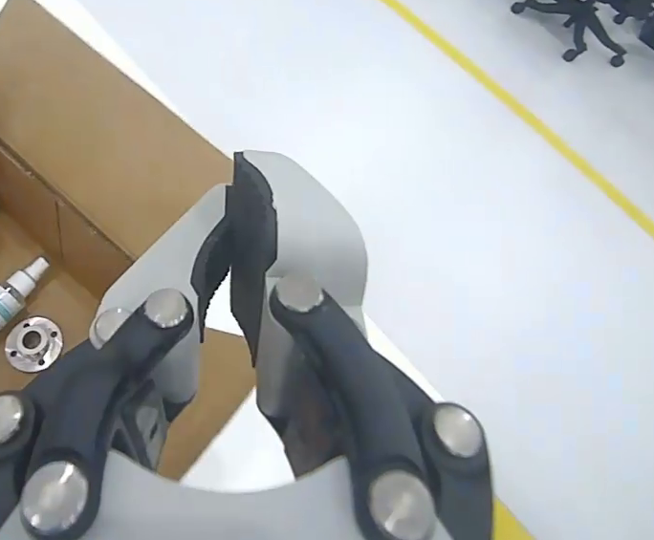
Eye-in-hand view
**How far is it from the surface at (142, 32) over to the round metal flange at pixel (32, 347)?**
Around 1.36 m, point to point.

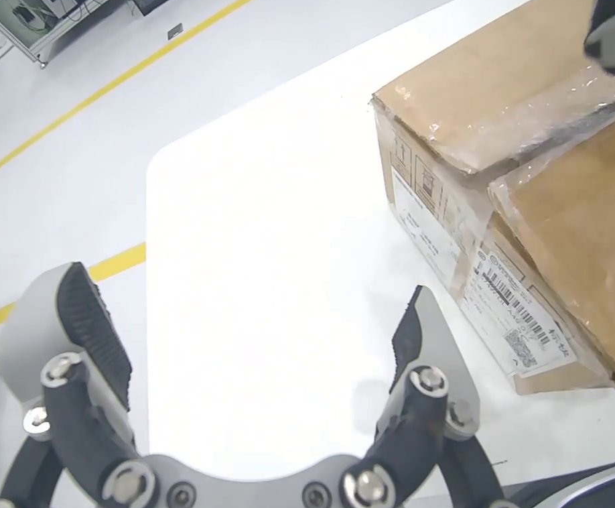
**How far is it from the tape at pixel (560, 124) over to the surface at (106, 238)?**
Around 1.63 m, point to point.

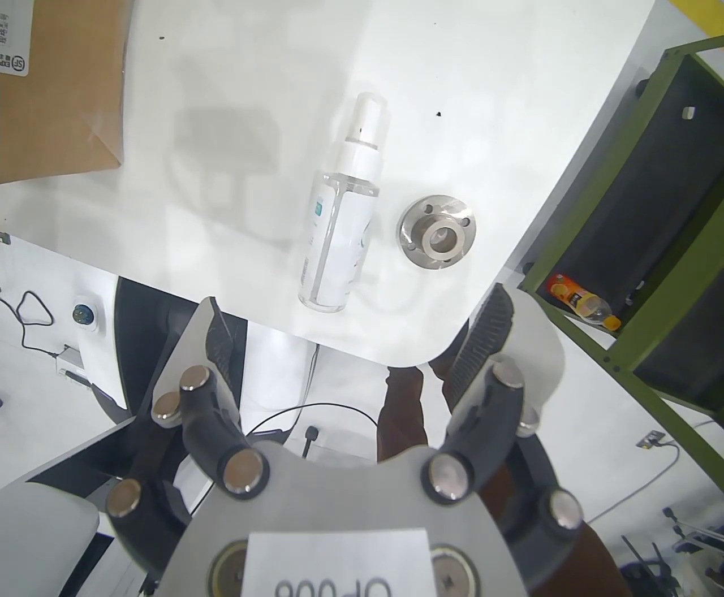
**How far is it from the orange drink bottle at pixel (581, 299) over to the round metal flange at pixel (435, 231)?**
Around 0.70 m, point to point.

